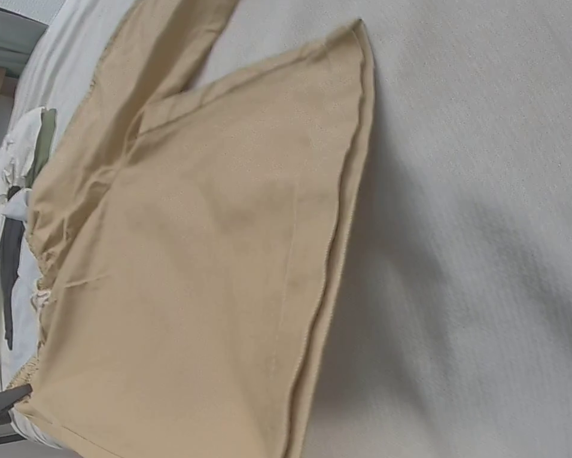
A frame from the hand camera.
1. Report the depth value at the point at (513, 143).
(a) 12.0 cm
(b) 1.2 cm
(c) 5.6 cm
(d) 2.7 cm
a
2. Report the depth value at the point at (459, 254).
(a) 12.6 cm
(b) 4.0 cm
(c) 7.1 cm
a
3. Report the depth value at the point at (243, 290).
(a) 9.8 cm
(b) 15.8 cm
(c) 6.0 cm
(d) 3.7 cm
b
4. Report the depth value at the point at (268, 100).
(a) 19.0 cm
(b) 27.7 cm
a
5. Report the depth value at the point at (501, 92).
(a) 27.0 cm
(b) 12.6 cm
b
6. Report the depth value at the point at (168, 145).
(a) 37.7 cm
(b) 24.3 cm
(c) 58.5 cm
b
